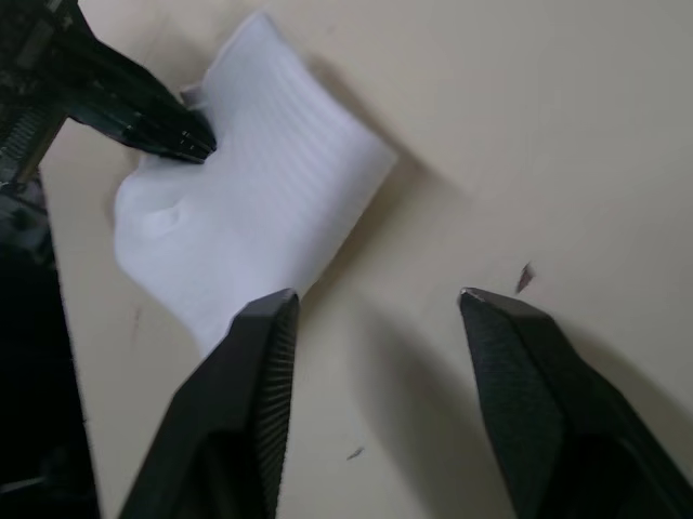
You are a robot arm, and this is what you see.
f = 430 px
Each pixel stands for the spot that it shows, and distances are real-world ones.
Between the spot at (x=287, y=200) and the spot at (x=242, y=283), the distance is 3 cm.
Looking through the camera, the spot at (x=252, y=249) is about 13 cm away.
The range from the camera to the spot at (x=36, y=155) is 18 cm.
